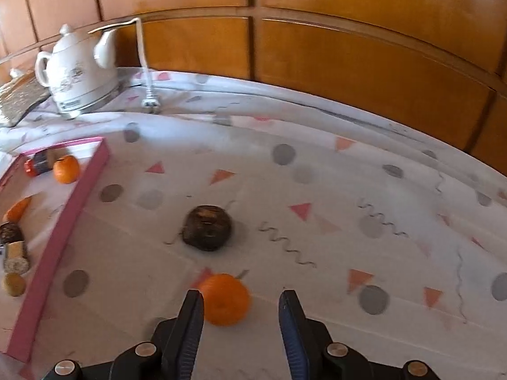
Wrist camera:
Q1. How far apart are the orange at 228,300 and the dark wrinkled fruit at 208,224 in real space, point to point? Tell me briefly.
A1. Roughly 0.081 meters.

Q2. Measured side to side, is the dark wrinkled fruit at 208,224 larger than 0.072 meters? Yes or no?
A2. No.

